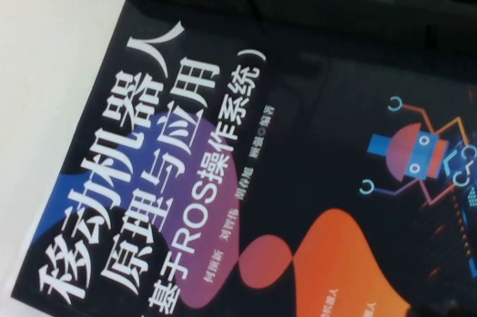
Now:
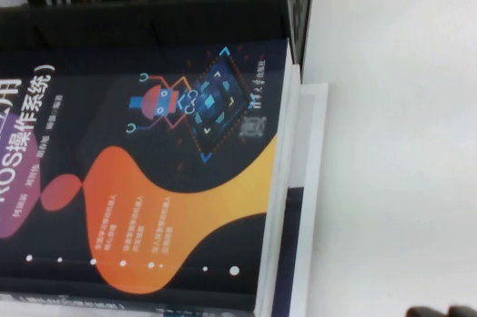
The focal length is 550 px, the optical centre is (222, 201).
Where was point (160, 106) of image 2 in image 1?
[416, 162]
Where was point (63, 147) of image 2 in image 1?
[270, 192]
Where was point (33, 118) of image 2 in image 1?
[233, 135]
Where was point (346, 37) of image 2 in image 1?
out of view
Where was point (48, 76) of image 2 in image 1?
[256, 70]
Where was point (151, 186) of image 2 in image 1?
[389, 292]
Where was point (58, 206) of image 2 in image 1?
[261, 284]
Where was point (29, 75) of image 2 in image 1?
[231, 63]
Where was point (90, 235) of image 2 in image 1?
out of view
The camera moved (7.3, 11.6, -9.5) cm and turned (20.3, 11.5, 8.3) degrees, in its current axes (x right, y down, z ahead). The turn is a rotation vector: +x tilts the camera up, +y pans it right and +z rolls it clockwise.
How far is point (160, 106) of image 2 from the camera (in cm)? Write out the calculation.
In image 1: (416, 162)
Lens distortion: small
With the camera's turn undone = (416, 162) rotated by (-20.3, -11.5, -8.3) degrees = (309, 338)
Shift in y = 338 - 106 = 232 px
Pixels from centre = 338 - 201 = 137 px
Depth = (focal length × move down - pixels from centre × move ahead) / shift = (550 × 11.6 - 137 × (-9.5)) / 232 = (6380 - (-1301.5)) / 232 = 7681.5 / 232 = 33.1 cm
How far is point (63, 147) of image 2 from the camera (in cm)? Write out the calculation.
In image 1: (270, 192)
Lens distortion: small
With the camera's turn undone = (270, 192) rotated by (-20.3, -11.5, -8.3) degrees = (171, 395)
Shift in y = 395 - 147 = 248 px
Pixels from centre = 395 - 201 = 194 px
Depth = (focal length × move down - pixels from centre × move ahead) / shift = (550 × 11.6 - 194 × (-9.5)) / 248 = (6380 - (-1843)) / 248 = 8223 / 248 = 33.2 cm
